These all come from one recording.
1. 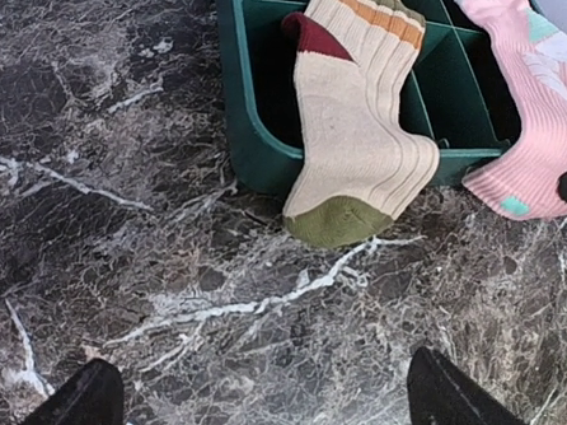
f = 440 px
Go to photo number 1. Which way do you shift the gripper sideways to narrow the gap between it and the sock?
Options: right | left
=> right
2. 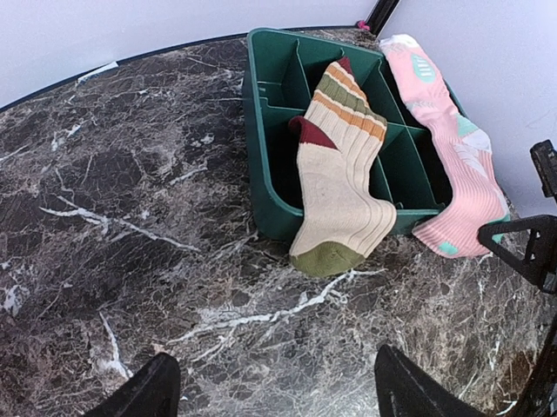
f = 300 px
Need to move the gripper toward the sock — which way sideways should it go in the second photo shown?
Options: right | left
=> right
